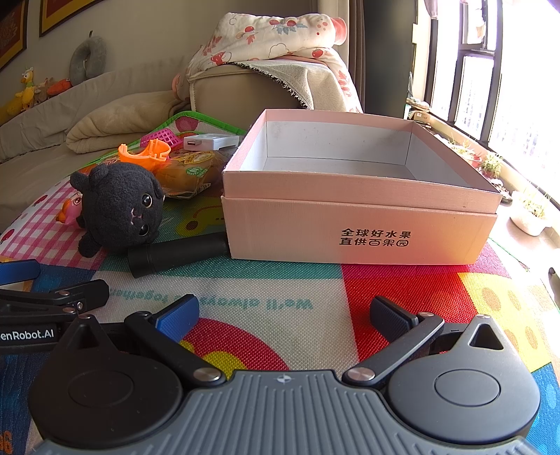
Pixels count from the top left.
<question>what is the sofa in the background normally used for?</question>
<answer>it's normally used for sitting or lounging on.</answer>
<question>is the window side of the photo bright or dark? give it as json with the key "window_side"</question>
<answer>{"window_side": "bright"}</answer>
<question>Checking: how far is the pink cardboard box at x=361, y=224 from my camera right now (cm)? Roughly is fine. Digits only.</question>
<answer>16</answer>
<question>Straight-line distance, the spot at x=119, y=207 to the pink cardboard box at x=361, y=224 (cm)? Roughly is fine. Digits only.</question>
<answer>16</answer>
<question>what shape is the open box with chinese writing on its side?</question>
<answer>it's rectangular.</answer>
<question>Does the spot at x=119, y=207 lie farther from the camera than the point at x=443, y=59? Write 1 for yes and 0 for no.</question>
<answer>0</answer>
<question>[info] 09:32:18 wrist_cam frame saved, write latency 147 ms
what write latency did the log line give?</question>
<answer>the write latency was 147 ms.</answer>
